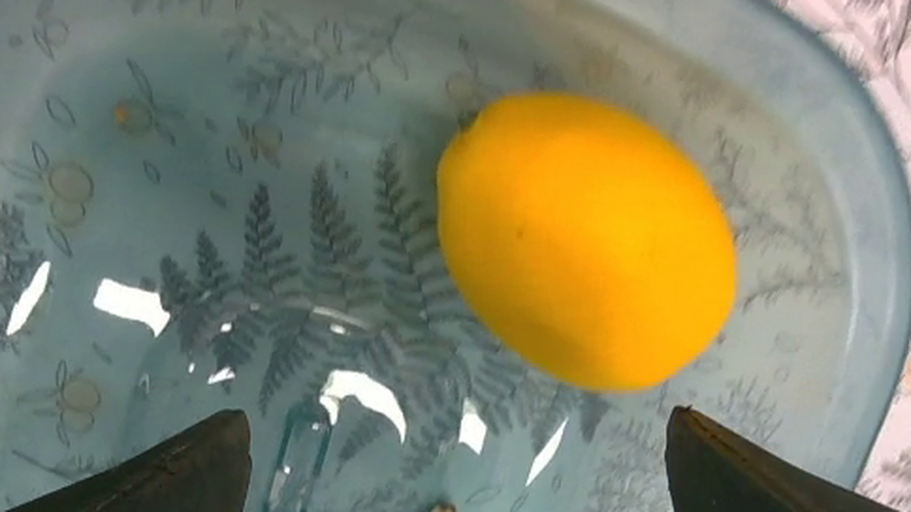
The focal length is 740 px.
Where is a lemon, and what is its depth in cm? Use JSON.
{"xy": [586, 238], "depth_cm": 16.4}
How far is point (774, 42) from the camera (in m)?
0.228
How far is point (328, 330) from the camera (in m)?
0.221
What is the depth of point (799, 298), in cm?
25.8
